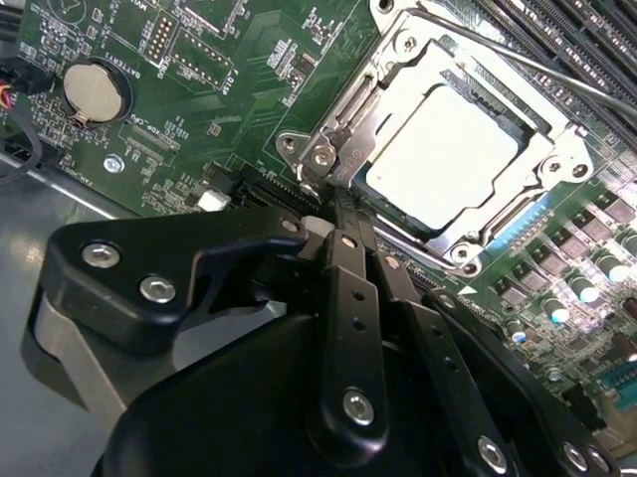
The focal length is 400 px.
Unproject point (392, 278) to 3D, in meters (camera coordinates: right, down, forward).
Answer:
(0.022, 0.012, 0.115)

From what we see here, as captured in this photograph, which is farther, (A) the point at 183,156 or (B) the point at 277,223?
(A) the point at 183,156

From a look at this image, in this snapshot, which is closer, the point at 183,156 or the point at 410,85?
the point at 410,85

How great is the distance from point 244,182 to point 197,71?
0.041 meters

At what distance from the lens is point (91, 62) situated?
0.131m

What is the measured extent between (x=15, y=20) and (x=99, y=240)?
12.3 centimetres

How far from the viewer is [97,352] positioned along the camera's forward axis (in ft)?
0.214

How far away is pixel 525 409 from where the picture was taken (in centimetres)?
8.7

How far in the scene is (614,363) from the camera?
19.5 cm

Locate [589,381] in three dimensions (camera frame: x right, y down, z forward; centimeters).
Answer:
(14.2, 7.5, 20.2)

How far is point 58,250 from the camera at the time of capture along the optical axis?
0.220ft

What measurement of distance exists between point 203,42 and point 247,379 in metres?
0.113

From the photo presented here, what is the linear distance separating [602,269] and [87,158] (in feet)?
0.703

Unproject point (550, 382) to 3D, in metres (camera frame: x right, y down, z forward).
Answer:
(0.122, 0.076, 0.204)

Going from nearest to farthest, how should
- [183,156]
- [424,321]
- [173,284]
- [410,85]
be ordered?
[173,284] → [424,321] → [410,85] → [183,156]

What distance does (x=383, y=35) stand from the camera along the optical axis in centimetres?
12.5

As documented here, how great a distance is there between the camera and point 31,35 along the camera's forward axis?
132 millimetres

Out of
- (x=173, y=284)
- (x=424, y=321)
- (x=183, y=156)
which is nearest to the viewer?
(x=173, y=284)

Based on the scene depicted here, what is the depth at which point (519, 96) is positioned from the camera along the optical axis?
0.133m

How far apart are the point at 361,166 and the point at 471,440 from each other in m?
0.098

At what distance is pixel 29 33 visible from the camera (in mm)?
132

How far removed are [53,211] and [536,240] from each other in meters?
0.191

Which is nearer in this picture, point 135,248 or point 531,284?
point 135,248
